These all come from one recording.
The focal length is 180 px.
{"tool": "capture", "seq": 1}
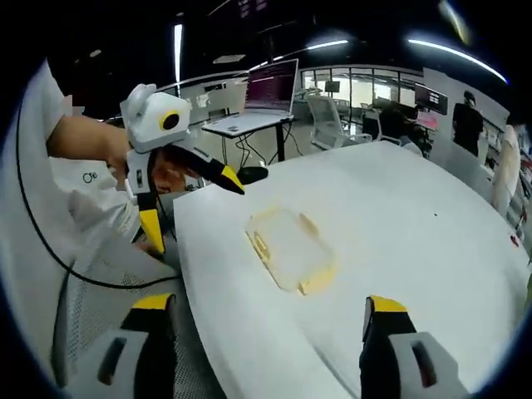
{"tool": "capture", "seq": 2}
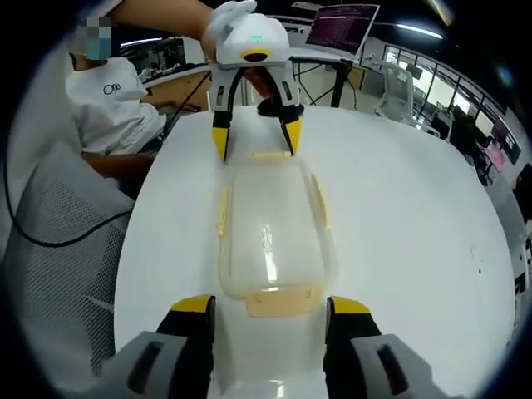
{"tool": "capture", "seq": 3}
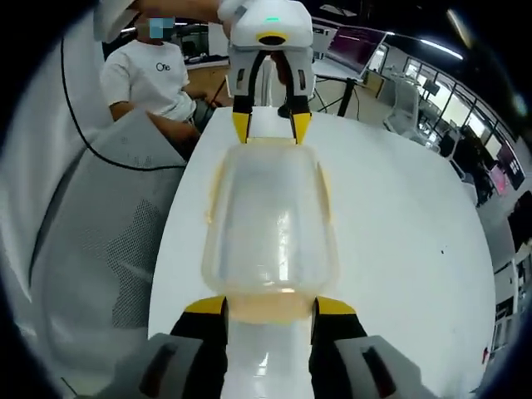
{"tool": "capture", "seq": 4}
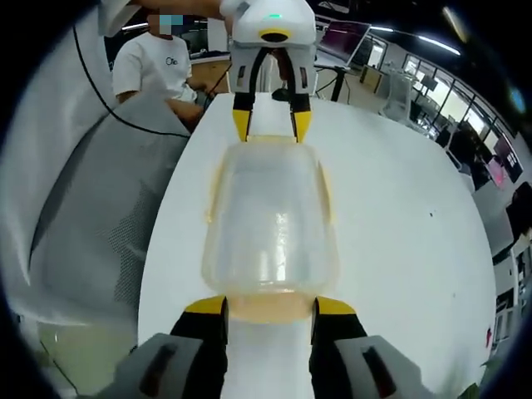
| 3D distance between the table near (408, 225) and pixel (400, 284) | 0.13 m. |
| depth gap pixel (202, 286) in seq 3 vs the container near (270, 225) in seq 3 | 0.03 m. |
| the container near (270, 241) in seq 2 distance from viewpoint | 0.18 m. |
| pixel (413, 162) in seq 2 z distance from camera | 0.27 m. |
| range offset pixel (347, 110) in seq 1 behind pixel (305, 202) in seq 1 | 3.67 m. |
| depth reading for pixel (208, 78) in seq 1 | 3.86 m. |
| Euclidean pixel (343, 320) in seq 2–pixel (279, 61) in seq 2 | 0.24 m. |
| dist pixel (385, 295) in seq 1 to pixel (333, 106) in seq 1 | 1.31 m. |
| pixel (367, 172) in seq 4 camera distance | 0.33 m. |
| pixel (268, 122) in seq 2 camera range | 0.32 m. |
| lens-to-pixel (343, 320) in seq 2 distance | 0.07 m. |
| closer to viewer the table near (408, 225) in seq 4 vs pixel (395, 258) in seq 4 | Pixel (395, 258) in seq 4. |
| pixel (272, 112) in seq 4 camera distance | 0.44 m. |
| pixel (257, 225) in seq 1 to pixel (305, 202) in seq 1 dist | 0.13 m. |
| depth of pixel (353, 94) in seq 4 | 2.33 m. |
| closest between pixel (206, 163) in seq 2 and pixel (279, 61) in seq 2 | Pixel (279, 61) in seq 2. |
